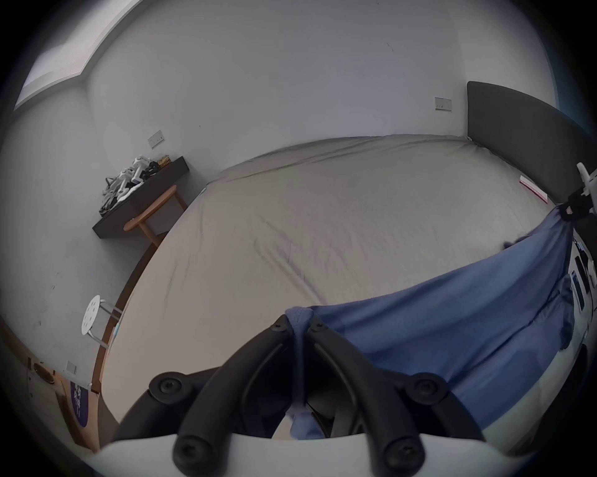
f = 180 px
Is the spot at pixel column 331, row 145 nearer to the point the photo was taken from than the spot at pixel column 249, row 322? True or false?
False
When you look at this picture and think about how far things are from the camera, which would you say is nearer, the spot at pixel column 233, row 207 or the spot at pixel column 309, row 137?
The spot at pixel column 233, row 207
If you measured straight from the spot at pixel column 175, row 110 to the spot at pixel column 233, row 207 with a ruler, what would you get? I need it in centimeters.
104 centimetres
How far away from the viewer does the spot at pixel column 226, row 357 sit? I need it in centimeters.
26 centimetres
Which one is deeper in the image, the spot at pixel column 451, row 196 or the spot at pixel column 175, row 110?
The spot at pixel column 175, row 110
